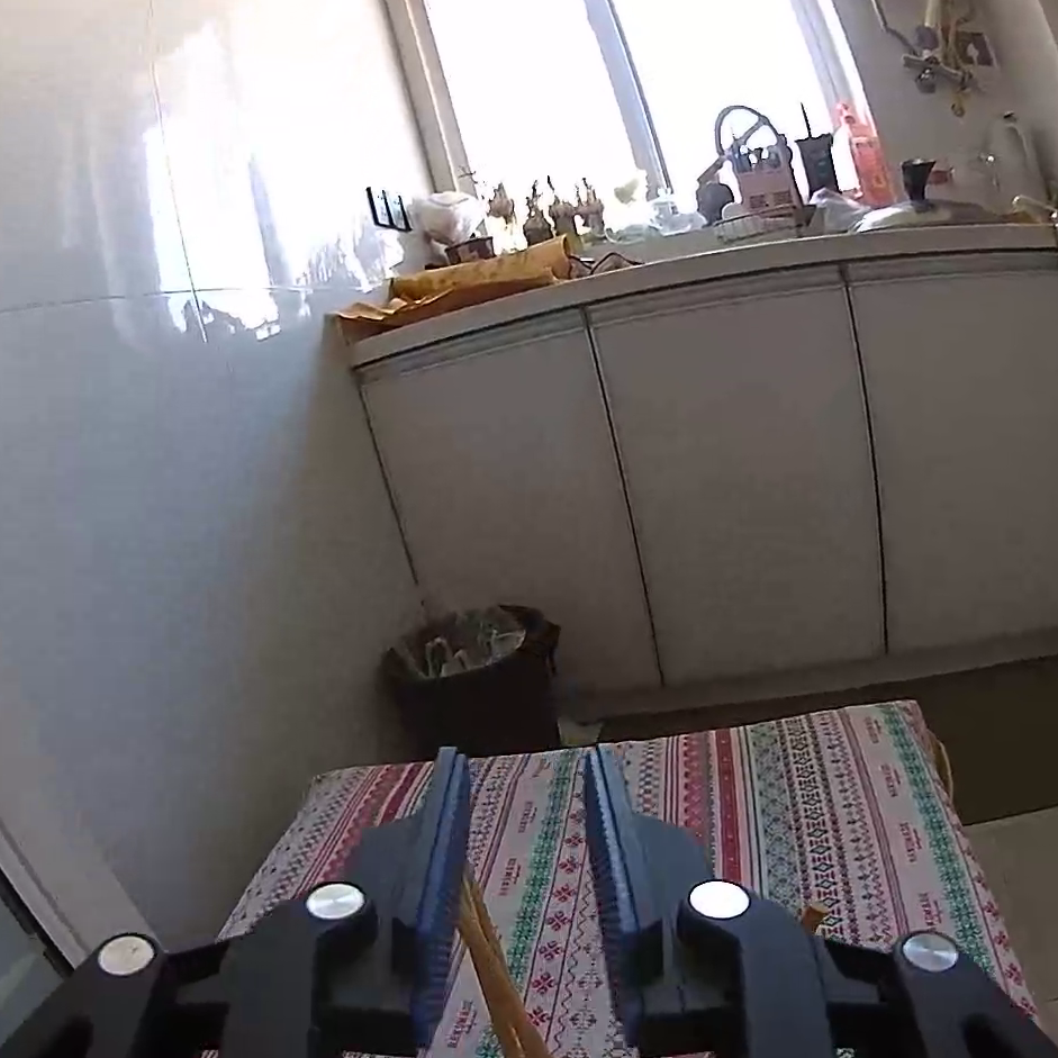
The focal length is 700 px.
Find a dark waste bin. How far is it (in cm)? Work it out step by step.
Pixel: (500, 706)
Edges: (390, 682), (552, 679)
Size in pixels = sqrt((552 - 390)^2 + (682 - 679)^2) = 162 px
Actual size ≈ 24.4 cm
Distance from the camera = focal length * actual size / size in pixels = 700 * 24.4 / 162 = 105.4 cm
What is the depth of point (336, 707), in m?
0.952
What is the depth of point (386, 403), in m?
1.114
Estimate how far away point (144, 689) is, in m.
0.622
